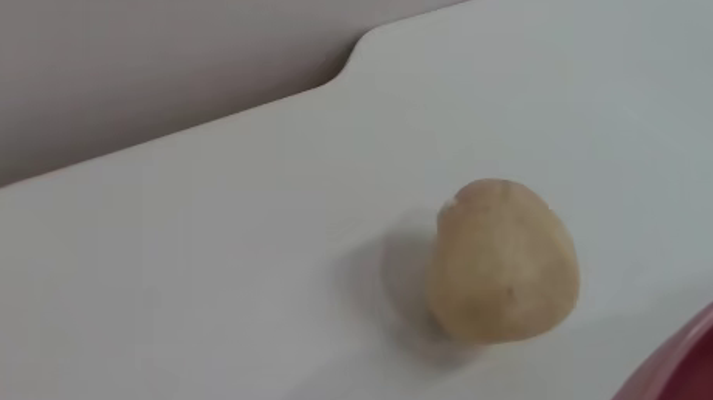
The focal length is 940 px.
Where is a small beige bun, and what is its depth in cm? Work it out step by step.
Position in the image: (504, 262)
Endpoints: (501, 179), (501, 343)
Span in pixels = 343 - 179 = 164 px
Real span ≈ 6.0 cm
Distance = focal length · real span / span in pixels = 940 · 6.0 / 164 = 34.4 cm
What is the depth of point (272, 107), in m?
0.422
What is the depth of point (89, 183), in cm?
36.2
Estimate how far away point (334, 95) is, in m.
0.440
